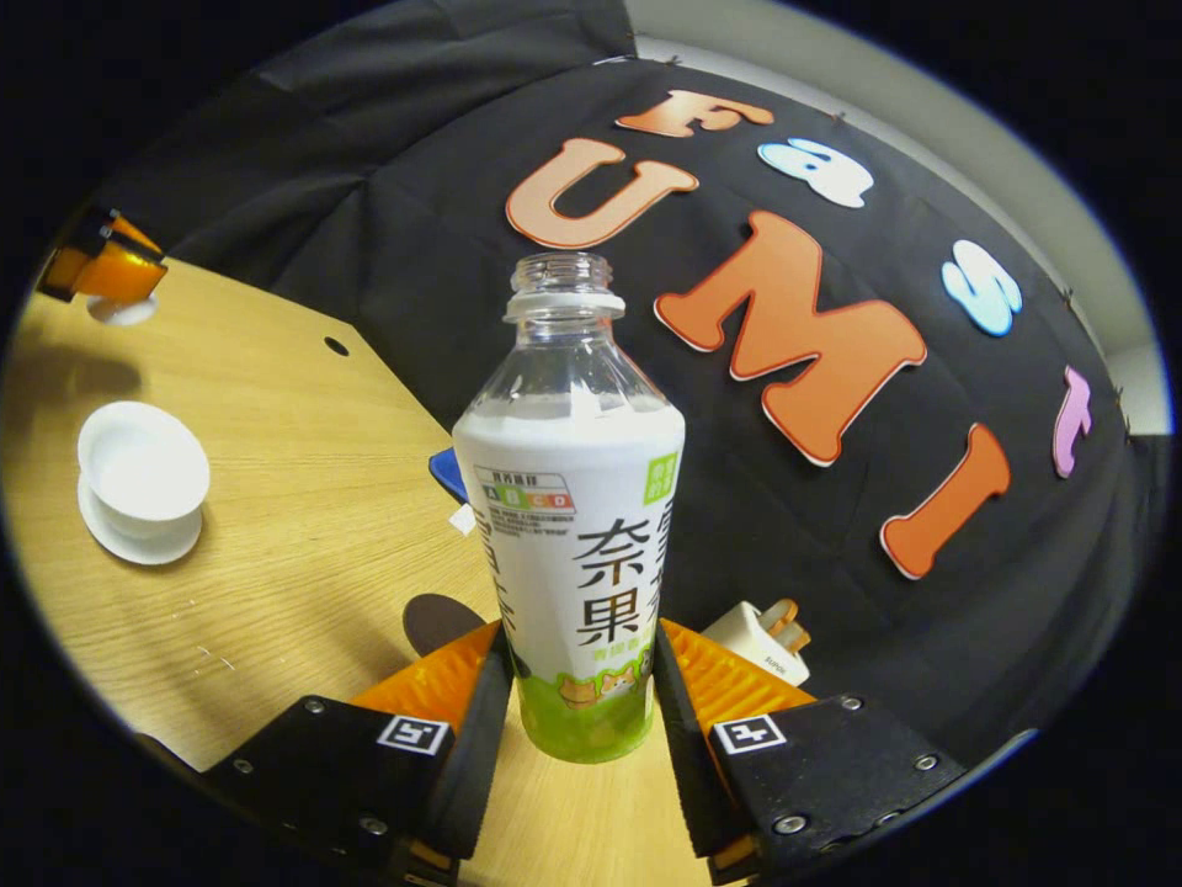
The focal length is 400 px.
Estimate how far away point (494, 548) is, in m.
0.10
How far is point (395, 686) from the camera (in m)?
0.09
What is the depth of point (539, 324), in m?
0.09
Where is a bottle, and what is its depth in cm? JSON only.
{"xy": [571, 426], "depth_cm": 8.1}
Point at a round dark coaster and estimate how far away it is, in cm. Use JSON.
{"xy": [441, 617], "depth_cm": 28.9}
